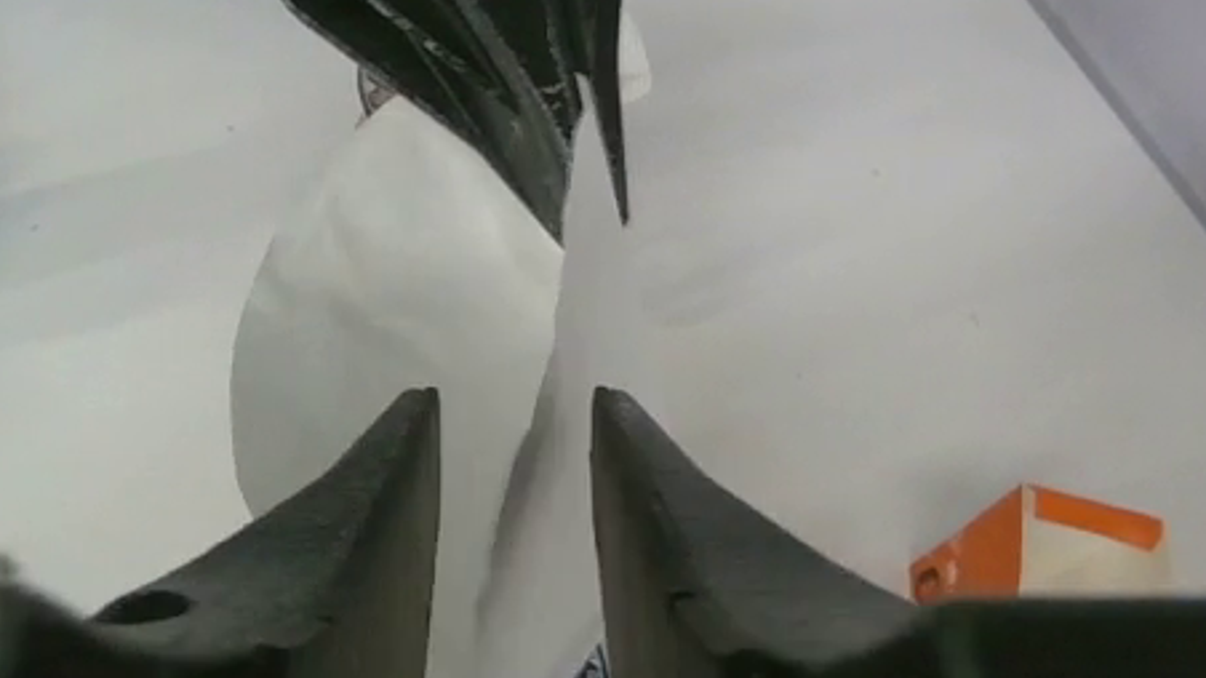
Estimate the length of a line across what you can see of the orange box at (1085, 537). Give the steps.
Real size ~ 9.5 cm
Edge pixels: (941, 544), (1164, 534)
Size in the image = sqrt((1164 - 941)**2 + (544 - 534)**2) = 223 px
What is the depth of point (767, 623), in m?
0.069
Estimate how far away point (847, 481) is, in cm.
53.0
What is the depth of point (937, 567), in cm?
47.8
